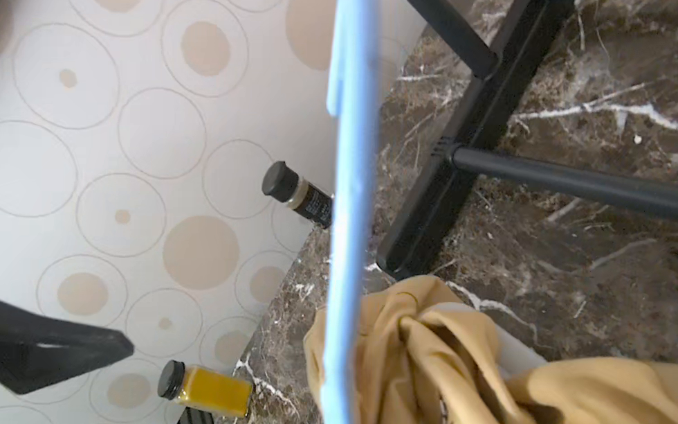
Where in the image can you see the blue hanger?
[353,219]

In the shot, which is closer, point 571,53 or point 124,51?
point 571,53

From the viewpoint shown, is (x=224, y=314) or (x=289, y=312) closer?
(x=289, y=312)

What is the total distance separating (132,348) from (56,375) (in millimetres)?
44

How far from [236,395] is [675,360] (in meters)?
0.471

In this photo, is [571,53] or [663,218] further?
[571,53]

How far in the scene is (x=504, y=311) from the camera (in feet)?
1.125

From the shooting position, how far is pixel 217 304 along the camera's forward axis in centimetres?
69.2

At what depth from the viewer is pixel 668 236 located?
0.278 metres

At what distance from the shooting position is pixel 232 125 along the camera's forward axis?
638 mm

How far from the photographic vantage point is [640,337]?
0.861 feet

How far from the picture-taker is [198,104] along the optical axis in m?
0.616

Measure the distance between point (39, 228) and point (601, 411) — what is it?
62.8cm

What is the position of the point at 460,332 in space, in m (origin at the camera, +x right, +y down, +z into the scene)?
(0.052, 0.049, 0.193)

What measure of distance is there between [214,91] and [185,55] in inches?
1.96

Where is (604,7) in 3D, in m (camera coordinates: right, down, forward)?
(0.222, -0.156, 0.404)

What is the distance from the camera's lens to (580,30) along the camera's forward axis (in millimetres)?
414

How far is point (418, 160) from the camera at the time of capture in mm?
517
